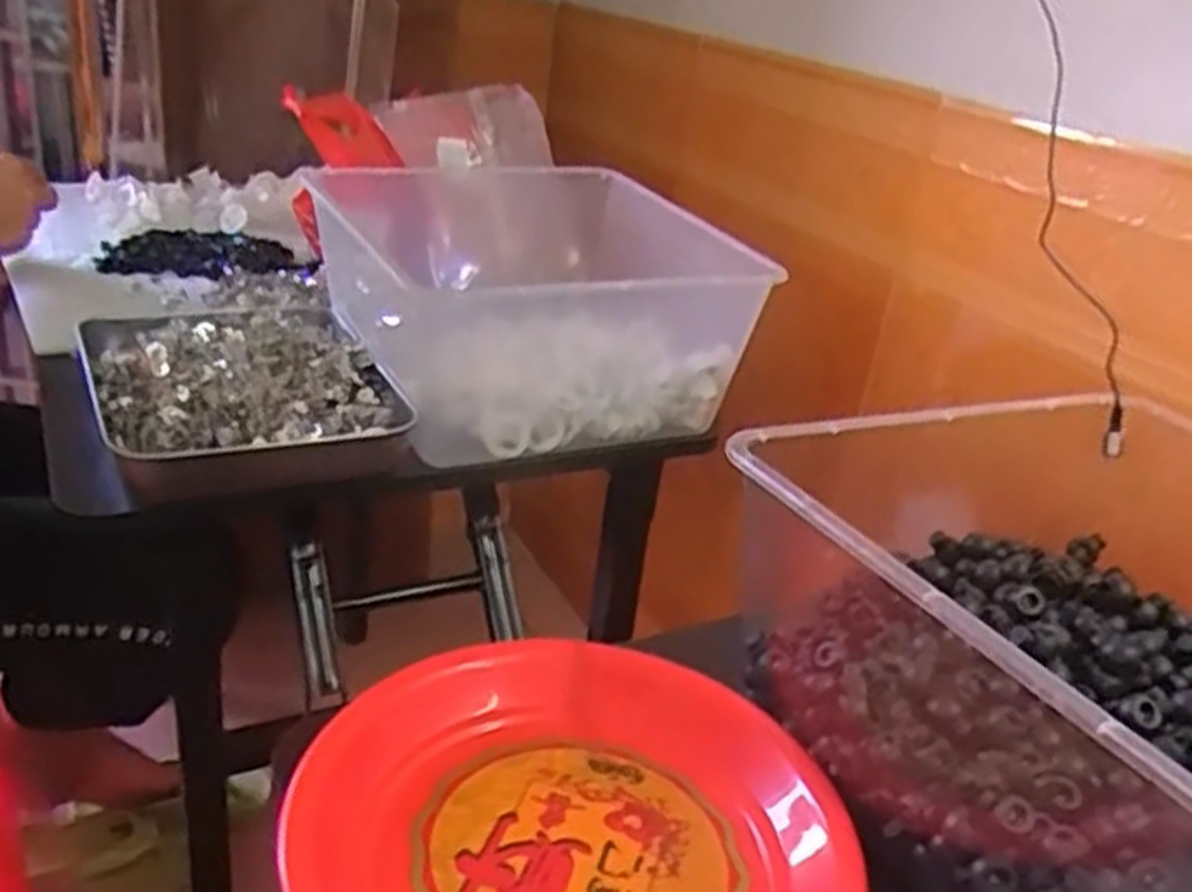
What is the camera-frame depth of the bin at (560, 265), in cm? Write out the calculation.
Edges: (319, 234), (786, 271)
Physical size across the view ≈ 39.6 cm
Apparent size = √((786 − 319)² + (271 − 234)²) = 468 px
Focal length ≈ 1050 px
Distance = focal length × physical size ÷ apparent size = 1050 × 39.6 ÷ 468 = 88.8 cm
